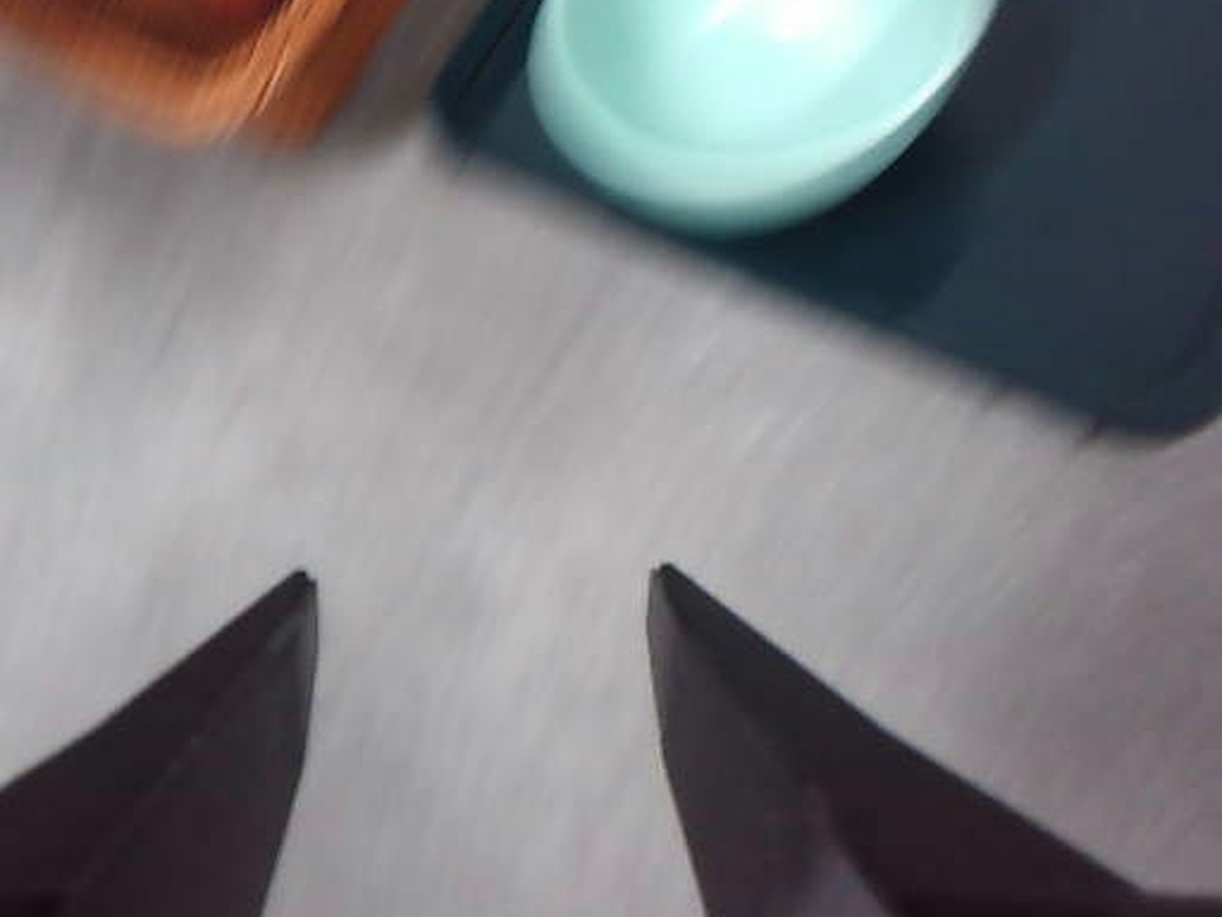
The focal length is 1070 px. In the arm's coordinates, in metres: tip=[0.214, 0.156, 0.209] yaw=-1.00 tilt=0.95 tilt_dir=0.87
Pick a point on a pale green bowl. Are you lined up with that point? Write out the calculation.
Pale green bowl: pixel (769, 13)
Spot straight below the gripper: (752, 802)
Offset right in the picture ≈ 0.038 m
Offset up in the picture ≈ 0.237 m
Picture right, in the arm's axes = (cos(yaw), sin(yaw)) = (cos(-1.00), sin(-1.00)) = (0.540, -0.841)
Picture up, in the arm's axes = (-sin(yaw), cos(yaw)) = (0.841, 0.540)
Move = offset right × picture right + offset up × picture up = 0.038 × (0.540, -0.841) + 0.237 × (0.841, 0.540) = (0.220, 0.096) m
Goal = tip + move = (0.214, 0.156) + (0.220, 0.096) = (0.434, 0.252) m
Distance to move = √(0.220² + 0.096²) = 0.240 m
Lined up (within 0.02 m)? 0.240 ≥ 0.02, so no
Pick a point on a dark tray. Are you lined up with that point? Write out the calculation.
Dark tray: pixel (1039, 242)
Spot straight below the gripper: (752, 802)
Offset right in the picture ≈ 0.097 m
Offset up in the picture ≈ 0.141 m
Picture right, in the arm's axes = (cos(yaw), sin(yaw)) = (cos(-1.00), sin(-1.00)) = (0.540, -0.841)
Picture up, in the arm's axes = (-sin(yaw), cos(yaw)) = (0.841, 0.540)
Move = offset right × picture right + offset up × picture up = 0.097 × (0.540, -0.841) + 0.141 × (0.841, 0.540) = (0.171, -0.005) m
Goal = tip + move = (0.214, 0.156) + (0.171, -0.005) = (0.385, 0.151) m
Distance to move = √(0.171² + (-0.005)²) = 0.171 m
Lined up (within 0.02 m)? 0.171 ≥ 0.02, so no
